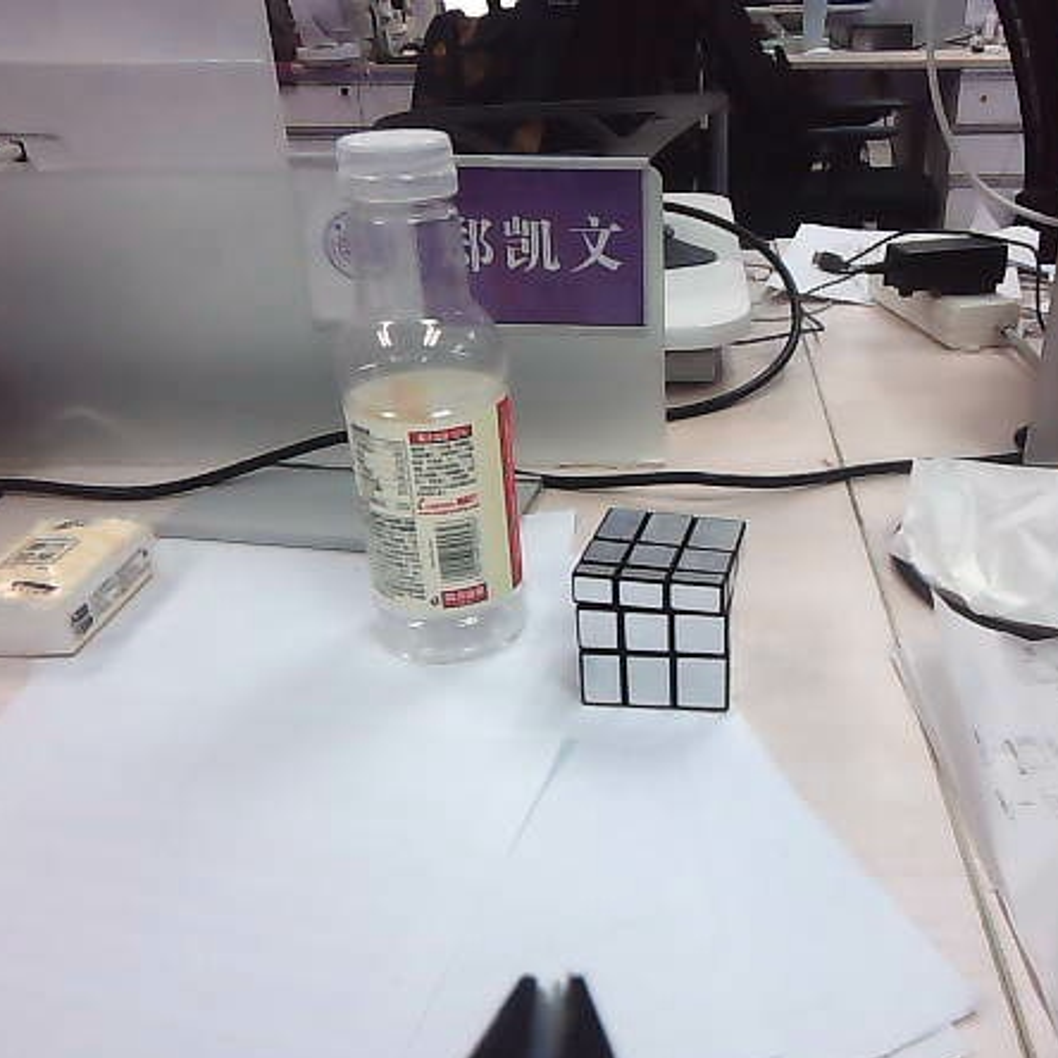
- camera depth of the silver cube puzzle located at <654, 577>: 39.5 centimeters
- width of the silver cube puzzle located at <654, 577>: 5.8 centimeters
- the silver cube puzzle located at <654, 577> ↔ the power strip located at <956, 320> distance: 50.7 centimeters
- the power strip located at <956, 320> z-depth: 80.8 centimeters
